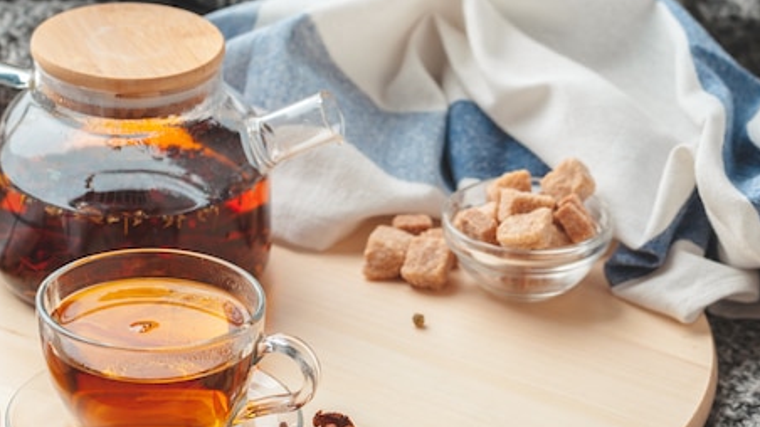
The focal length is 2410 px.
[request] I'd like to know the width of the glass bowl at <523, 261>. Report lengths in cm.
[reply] The glass bowl at <523, 261> measures 7.4 centimeters across.
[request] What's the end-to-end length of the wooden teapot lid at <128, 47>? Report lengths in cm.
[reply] At its longest, the wooden teapot lid at <128, 47> measures roughly 9.0 centimeters.
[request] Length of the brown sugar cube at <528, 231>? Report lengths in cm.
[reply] The estimate for the length of the brown sugar cube at <528, 231> is 2.9 centimeters.
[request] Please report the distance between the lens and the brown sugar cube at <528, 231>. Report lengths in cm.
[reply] From the look of it, the brown sugar cube at <528, 231> is 116.0 centimeters from the camera.
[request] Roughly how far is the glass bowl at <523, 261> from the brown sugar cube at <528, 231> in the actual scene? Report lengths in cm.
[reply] Going straight from the glass bowl at <523, 261> to the brown sugar cube at <528, 231> covers 1.7 centimeters.
